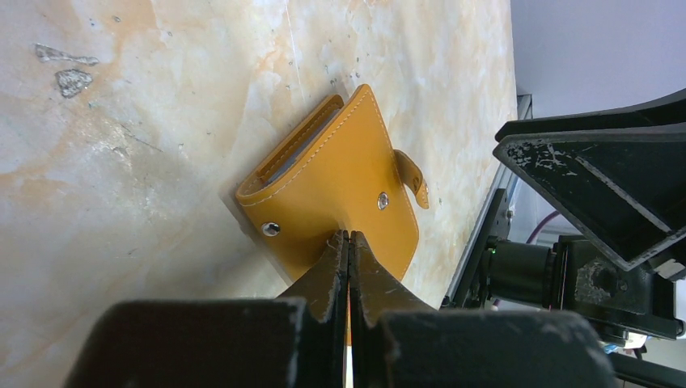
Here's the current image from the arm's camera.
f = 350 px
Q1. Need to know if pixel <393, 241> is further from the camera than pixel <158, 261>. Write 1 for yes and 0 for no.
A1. 1

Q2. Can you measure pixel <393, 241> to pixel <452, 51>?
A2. 0.179 m

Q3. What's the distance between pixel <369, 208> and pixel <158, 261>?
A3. 0.091 m

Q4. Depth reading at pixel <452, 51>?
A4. 0.279 m

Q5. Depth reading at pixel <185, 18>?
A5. 0.105 m

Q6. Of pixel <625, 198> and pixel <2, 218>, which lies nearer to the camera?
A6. pixel <2, 218>

